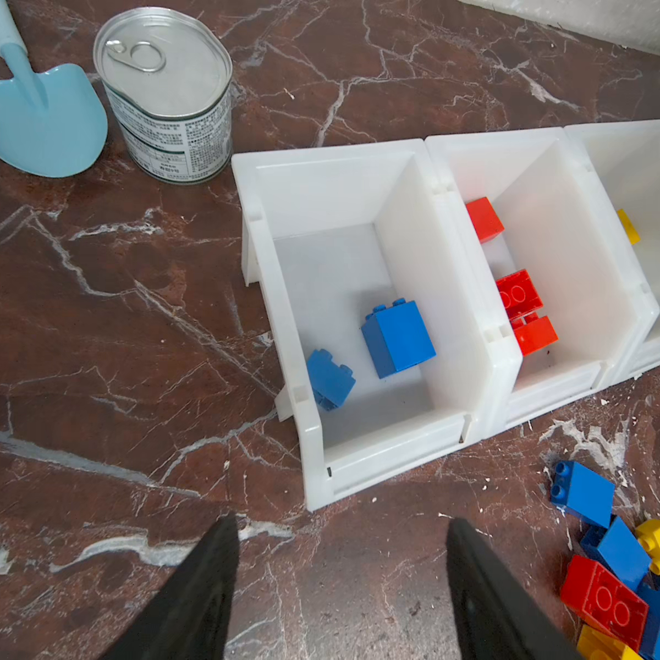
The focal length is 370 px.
If a crop box centered on the yellow lego at pixel 657,537 were slid until it was centered on the small red lego at pixel 521,301, would it slide right or left? Answer in JSON.
Answer:
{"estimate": "left"}
Looking from the camera, on which side of the yellow lego at pixel 657,537 would you find the small red lego at pixel 521,301, right or left? Answer in JSON.
Answer:
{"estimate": "left"}
